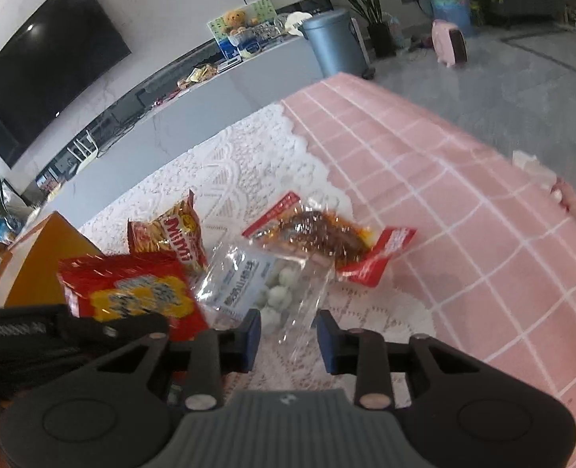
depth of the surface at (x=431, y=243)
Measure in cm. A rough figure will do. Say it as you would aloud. Twenty centimetres
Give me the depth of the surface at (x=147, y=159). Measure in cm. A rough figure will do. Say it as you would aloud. One hundred fifty-nine centimetres
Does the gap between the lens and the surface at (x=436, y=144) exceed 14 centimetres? Yes
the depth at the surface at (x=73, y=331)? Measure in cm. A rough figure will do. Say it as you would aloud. Ten centimetres
